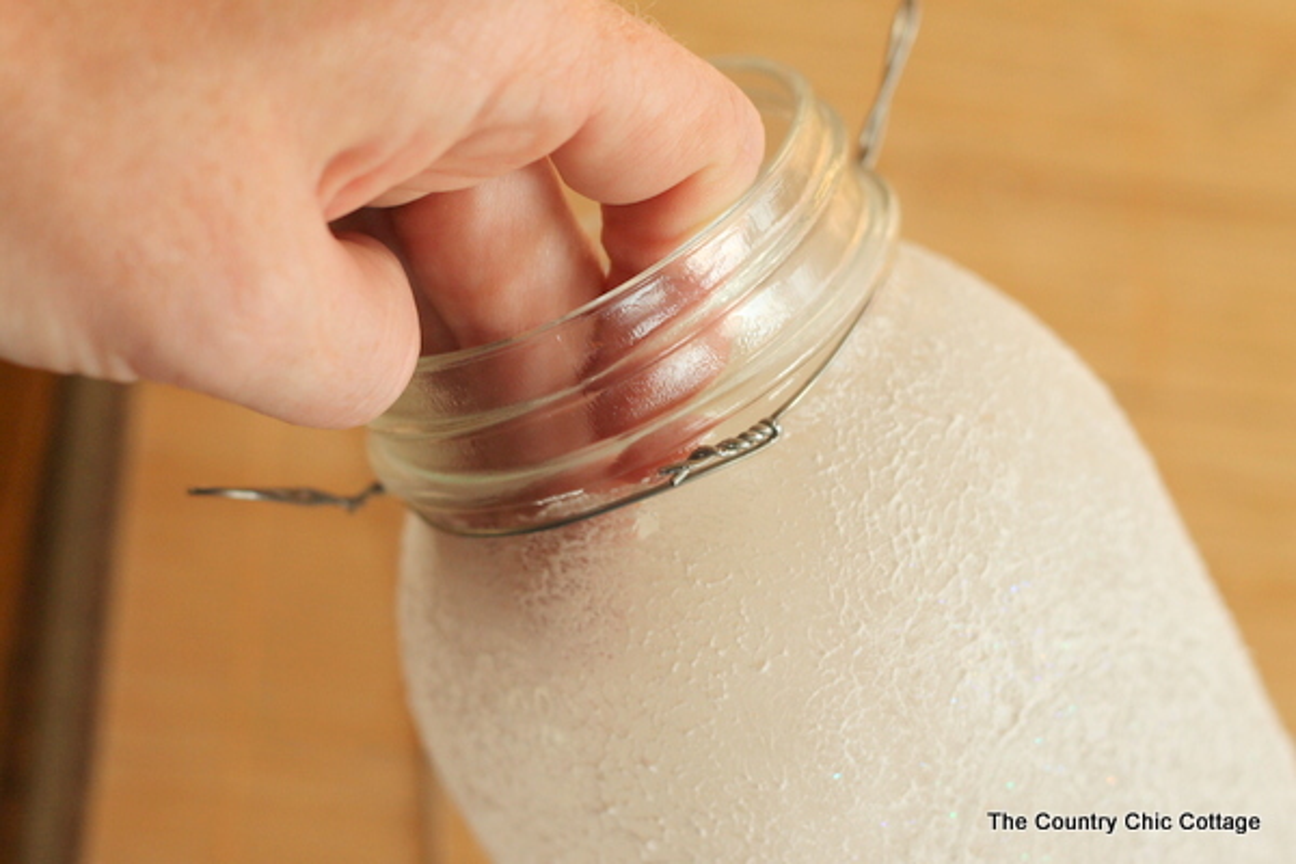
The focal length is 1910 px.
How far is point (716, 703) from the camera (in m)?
0.258
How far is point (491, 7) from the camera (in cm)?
20.7
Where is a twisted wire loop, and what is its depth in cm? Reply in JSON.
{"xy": [294, 495], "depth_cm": 30.0}
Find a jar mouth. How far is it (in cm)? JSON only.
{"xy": [655, 348], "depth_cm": 25.1}
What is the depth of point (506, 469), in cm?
26.2
